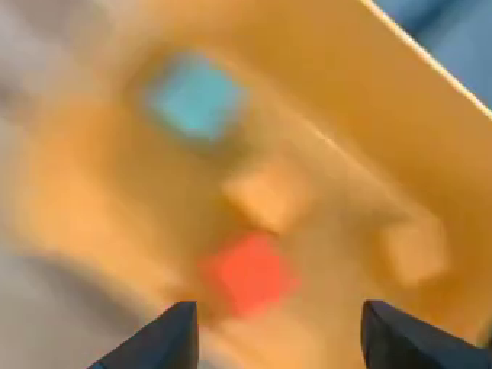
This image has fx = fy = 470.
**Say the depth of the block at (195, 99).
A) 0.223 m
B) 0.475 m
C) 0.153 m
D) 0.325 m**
A) 0.223 m

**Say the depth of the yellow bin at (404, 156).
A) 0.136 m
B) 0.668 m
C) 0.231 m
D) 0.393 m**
C) 0.231 m

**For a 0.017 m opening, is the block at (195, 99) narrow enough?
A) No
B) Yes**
A) No

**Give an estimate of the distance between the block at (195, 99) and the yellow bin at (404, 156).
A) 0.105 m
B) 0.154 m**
A) 0.105 m

